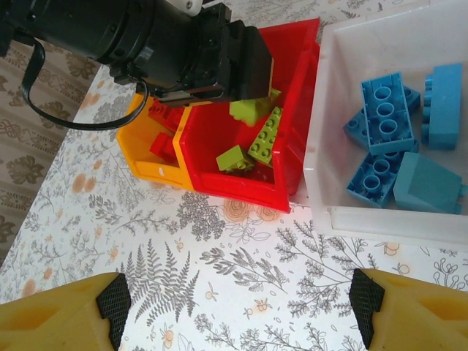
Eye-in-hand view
### Seen from the camera, does reaching the lime green brick @ [235, 159] from its left put the hand between the light blue brick @ [389, 127] and the lime green brick @ [235, 159]?
no

### If someone looks at a mirrored copy of this photo, which side, right or left, should they search for the white bin @ [420, 36]?
left

### Asked to hand over the left-hand one of the two as seen in the picture, which would you give, the lime green brick @ [235, 159] or the light blue brick @ [389, 127]?
the lime green brick

